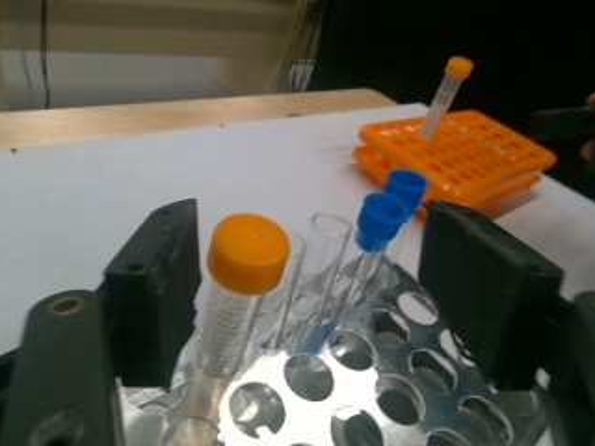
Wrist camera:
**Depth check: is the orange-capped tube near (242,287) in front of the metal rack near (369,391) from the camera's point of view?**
yep

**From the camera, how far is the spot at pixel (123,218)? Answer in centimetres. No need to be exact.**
29

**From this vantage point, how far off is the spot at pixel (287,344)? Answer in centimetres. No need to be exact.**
15

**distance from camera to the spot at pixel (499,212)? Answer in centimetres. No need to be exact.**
46

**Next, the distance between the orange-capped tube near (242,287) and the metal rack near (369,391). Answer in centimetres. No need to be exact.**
8

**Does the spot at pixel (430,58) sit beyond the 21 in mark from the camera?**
yep

